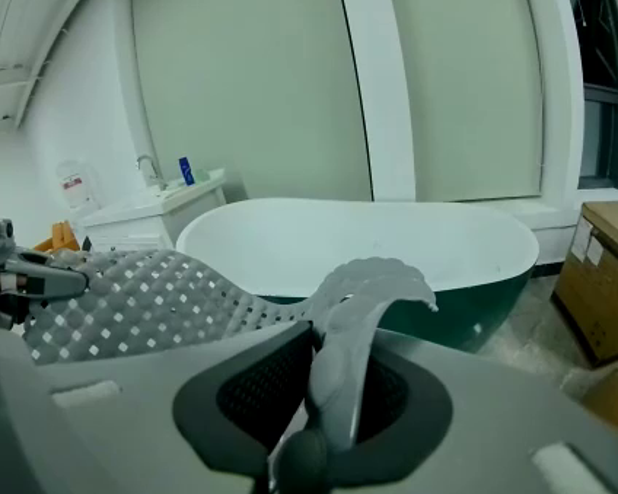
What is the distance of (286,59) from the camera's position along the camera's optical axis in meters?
0.817

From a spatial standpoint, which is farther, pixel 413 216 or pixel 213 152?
pixel 213 152

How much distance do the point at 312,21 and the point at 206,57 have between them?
1.953 ft

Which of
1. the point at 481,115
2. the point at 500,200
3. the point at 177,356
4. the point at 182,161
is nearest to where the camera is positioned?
the point at 177,356

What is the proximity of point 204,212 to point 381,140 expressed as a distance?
84.2 centimetres

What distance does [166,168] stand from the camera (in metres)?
1.242

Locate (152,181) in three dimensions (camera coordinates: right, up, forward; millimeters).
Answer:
(-984, 379, 1187)

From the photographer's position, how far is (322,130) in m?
0.956

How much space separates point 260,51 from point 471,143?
3.587 ft

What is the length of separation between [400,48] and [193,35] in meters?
1.096

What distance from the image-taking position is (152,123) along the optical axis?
1.107 metres

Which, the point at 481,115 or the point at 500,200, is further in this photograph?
the point at 500,200

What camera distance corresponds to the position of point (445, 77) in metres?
0.643

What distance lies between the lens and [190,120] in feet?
3.467

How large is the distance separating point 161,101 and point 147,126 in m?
0.192

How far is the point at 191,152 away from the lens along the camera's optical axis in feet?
3.778

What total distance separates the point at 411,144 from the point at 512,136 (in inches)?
20.28

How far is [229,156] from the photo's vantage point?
3.677ft

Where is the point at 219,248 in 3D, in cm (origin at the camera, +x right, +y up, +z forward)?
(-33.3, -1.0, 79.9)

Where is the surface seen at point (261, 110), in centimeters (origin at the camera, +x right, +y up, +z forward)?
(-24.9, 67.7, 96.4)

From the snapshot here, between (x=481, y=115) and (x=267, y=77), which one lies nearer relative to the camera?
(x=481, y=115)

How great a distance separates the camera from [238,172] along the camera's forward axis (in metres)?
1.158

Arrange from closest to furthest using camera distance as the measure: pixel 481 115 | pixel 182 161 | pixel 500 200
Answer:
pixel 481 115
pixel 500 200
pixel 182 161
